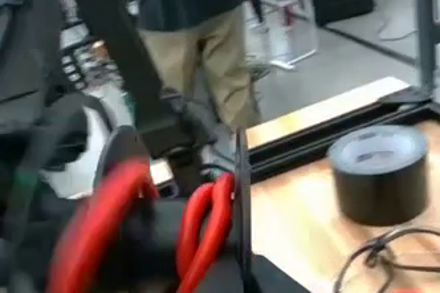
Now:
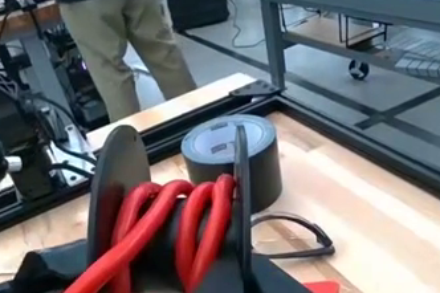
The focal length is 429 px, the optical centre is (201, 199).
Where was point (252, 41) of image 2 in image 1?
[400, 34]
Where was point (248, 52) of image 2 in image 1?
[395, 45]
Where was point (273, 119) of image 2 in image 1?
[423, 129]
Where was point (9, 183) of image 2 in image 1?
[165, 178]
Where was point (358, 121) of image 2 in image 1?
out of view
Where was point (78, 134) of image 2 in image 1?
[226, 135]
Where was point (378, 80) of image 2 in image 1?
out of view
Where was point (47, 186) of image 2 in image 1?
[200, 183]
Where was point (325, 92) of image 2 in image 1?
out of view
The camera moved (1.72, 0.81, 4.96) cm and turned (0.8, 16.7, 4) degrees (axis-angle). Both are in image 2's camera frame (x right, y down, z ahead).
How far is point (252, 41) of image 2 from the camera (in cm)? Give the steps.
Match in image 1: (400, 34)
Lens distortion: small
Without the rotation = (400, 34) rotated by (-0.8, -16.7, -4) degrees = (252, 46)
Parallax in y = 46 − 41 = 5 px, too small to triangulate
Depth ≈ 330.3 cm
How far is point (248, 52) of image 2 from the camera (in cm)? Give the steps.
Match in image 1: (395, 45)
Lens distortion: small
Without the rotation = (395, 45) rotated by (-0.8, -16.7, -4) degrees = (248, 55)
Parallax in y = 55 − 52 = 3 px, too small to triangulate
Depth ≈ 314.2 cm
